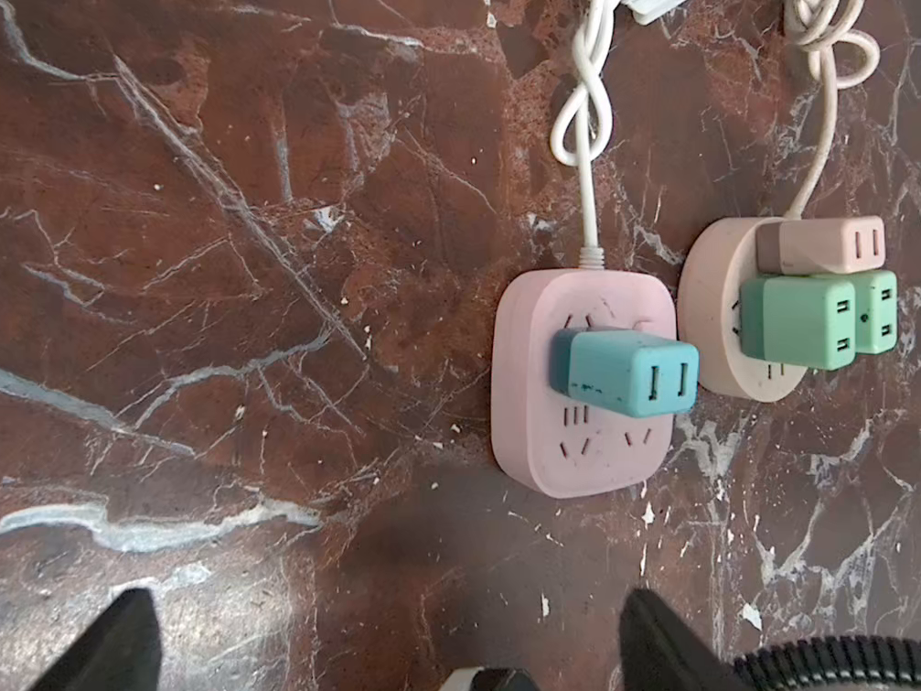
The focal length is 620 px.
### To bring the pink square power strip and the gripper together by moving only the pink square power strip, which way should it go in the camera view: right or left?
left

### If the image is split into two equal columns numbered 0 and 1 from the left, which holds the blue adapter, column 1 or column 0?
column 1

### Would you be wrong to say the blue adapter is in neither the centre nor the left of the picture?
no

